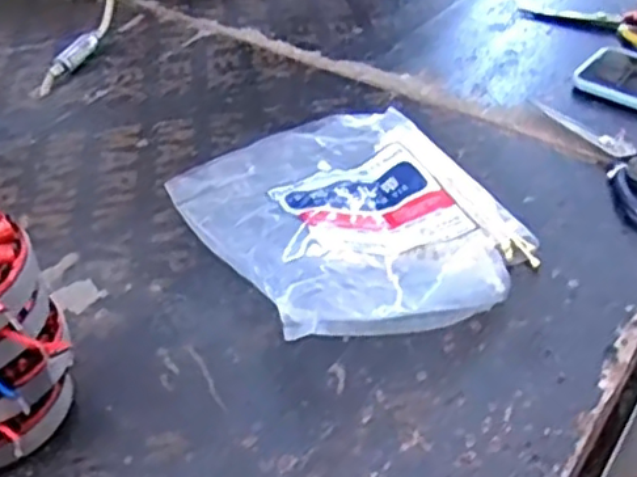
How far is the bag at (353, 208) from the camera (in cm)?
55.0
